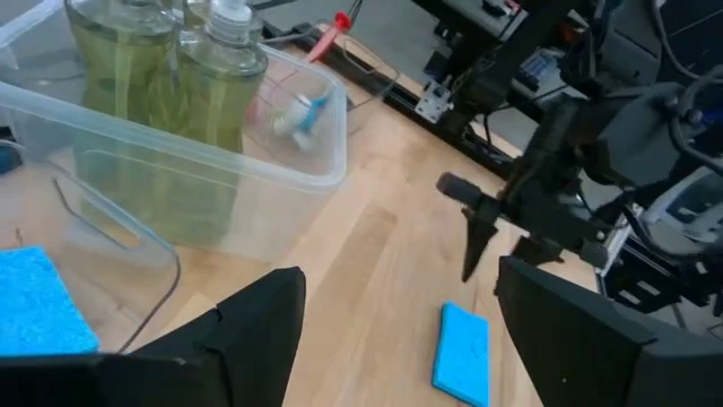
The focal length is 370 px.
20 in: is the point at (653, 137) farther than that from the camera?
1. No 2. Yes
1
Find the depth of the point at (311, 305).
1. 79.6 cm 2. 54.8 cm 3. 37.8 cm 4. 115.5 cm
3
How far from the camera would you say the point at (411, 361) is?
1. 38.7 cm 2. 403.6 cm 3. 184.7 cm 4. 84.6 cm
1
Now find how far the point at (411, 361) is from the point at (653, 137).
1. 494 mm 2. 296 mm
2
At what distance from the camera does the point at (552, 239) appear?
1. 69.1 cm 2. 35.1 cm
2
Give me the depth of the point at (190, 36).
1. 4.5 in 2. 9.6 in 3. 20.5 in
2
